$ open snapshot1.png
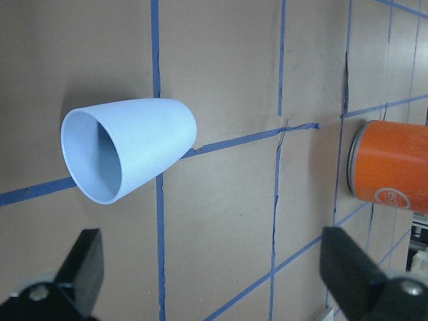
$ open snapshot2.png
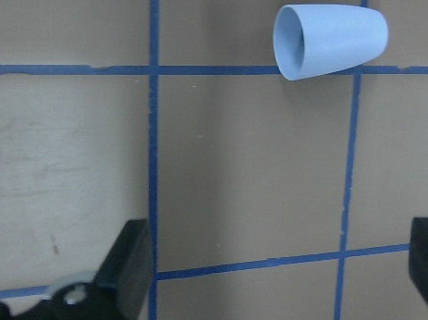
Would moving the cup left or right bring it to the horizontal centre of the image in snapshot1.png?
right

